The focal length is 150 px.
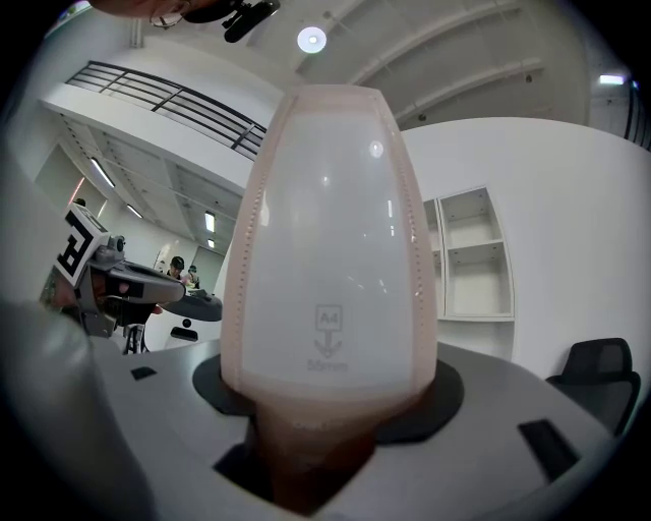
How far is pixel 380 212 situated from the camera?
2.85 inches

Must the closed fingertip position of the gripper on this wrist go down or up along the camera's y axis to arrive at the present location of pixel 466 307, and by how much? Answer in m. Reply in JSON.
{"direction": "down", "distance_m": 0.193}

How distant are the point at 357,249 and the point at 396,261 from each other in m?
0.019

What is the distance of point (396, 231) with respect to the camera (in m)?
0.070

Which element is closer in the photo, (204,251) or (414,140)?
(414,140)

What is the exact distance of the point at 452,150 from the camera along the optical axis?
2.829ft

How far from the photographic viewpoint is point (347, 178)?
0.077 m

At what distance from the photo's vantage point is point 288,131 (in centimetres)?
8.5

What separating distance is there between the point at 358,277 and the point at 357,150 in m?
0.076

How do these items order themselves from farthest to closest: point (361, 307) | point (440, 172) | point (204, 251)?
point (204, 251), point (440, 172), point (361, 307)

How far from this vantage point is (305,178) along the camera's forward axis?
7.7 centimetres

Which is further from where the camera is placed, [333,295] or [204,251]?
[204,251]

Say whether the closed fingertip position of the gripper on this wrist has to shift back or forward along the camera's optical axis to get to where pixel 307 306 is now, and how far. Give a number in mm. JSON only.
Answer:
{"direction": "back", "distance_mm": 45}

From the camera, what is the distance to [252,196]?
0.075 metres

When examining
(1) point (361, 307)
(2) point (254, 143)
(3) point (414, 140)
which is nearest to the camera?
(1) point (361, 307)

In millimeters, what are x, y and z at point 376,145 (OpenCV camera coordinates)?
(32, -73, 83)

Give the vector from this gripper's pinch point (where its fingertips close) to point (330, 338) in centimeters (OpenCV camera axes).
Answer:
(0.8, -2.1, -4.9)

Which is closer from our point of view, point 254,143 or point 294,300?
point 294,300

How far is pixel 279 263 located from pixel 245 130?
2.756 meters

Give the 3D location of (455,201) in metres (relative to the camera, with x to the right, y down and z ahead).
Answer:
(0.674, -0.298, 0.644)

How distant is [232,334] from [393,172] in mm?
118

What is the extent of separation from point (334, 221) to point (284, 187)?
3.3 centimetres

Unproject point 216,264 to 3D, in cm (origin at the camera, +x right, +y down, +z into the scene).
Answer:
(-333.6, 16.1, 406.6)

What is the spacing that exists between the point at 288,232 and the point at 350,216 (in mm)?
30

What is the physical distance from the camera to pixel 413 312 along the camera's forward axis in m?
0.061

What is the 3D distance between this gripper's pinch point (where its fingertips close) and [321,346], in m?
0.054

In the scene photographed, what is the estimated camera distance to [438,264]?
2.478ft
